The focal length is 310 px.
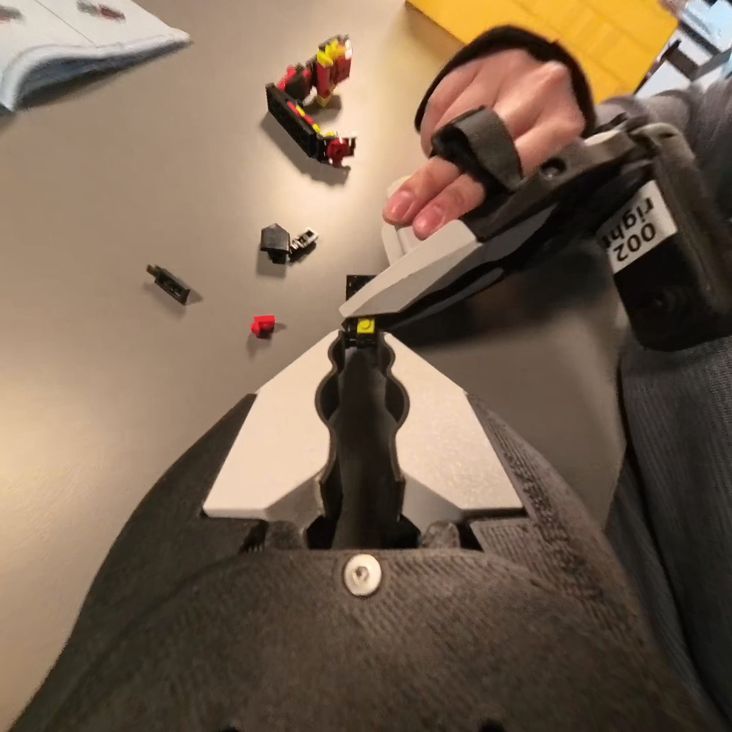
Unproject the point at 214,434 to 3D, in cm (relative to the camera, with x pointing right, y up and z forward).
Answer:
(-4.0, -1.8, 8.1)

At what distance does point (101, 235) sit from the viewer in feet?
0.492

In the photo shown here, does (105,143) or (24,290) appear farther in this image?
(105,143)

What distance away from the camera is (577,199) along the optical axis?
0.139 metres

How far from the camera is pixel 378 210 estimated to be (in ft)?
0.720

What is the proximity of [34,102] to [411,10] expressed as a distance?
0.420 m

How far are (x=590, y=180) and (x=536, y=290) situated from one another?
0.391ft

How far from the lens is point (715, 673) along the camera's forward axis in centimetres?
15.2

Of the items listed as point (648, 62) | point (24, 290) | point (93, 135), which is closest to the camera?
point (24, 290)

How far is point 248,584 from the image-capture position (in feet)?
0.160

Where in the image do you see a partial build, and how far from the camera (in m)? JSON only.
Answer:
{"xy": [294, 123], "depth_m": 0.209}

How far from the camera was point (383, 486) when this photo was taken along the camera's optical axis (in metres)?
0.147

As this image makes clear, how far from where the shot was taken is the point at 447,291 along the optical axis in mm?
167

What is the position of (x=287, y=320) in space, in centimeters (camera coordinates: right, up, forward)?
(-4.2, 2.4, 16.5)

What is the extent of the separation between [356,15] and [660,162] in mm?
348

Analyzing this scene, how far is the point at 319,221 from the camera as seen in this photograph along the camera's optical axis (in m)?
0.198

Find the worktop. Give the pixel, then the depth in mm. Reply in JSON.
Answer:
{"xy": [99, 198], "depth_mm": 157}

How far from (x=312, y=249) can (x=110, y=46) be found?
0.570 ft

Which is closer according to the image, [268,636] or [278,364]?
[268,636]
